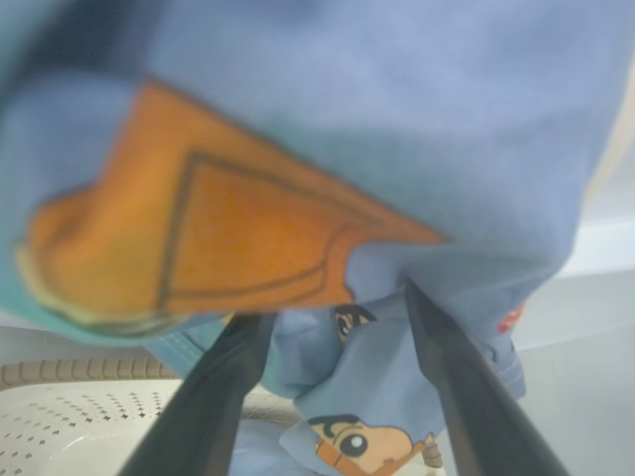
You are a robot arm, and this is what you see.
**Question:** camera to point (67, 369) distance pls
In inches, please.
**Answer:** 6.5 inches

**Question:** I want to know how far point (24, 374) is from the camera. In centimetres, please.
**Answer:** 15.6 centimetres

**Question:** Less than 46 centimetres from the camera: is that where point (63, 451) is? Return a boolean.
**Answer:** true

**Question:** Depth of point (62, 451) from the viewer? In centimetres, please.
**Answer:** 24.3 centimetres

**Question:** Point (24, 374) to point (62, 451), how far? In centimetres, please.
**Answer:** 13.4 centimetres

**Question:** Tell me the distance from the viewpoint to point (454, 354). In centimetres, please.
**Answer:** 7.2 centimetres

